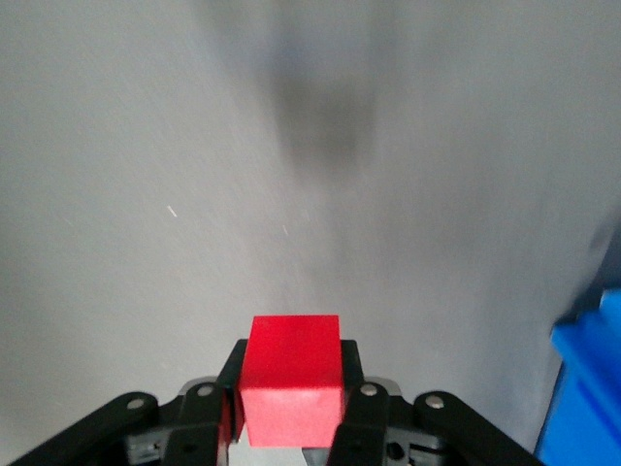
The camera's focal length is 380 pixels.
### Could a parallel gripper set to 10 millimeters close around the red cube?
no

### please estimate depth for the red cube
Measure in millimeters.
123

